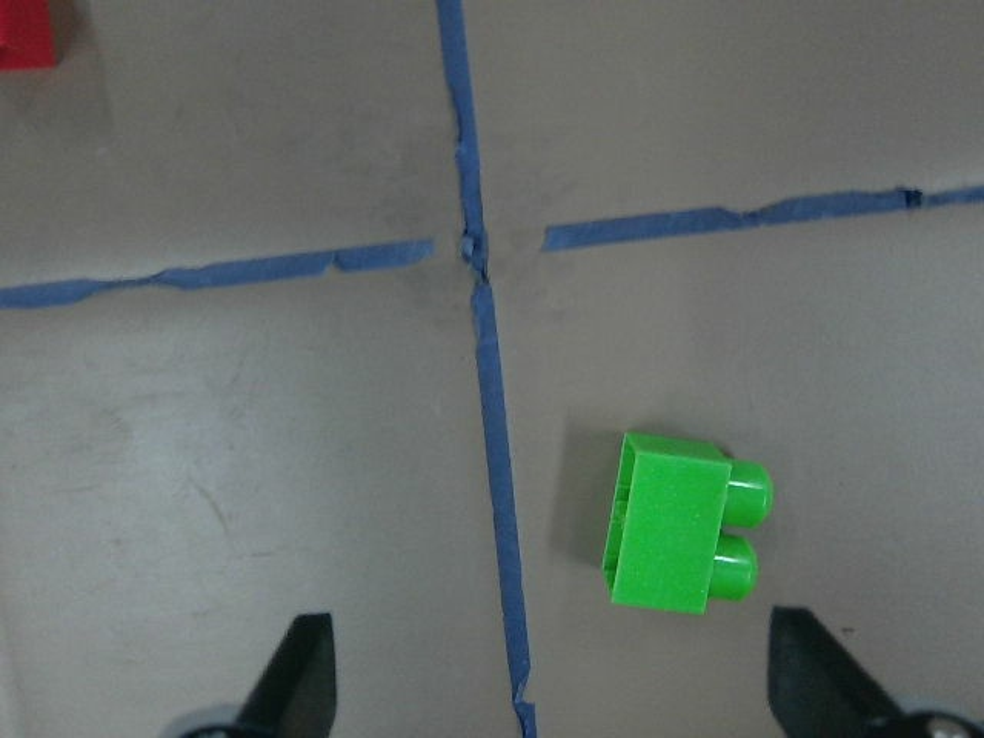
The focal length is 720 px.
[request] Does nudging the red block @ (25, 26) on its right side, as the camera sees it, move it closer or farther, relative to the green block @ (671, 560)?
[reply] farther
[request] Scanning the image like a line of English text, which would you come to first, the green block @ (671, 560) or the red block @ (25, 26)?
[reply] the red block
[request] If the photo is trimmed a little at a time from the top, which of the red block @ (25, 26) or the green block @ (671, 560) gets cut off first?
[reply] the red block
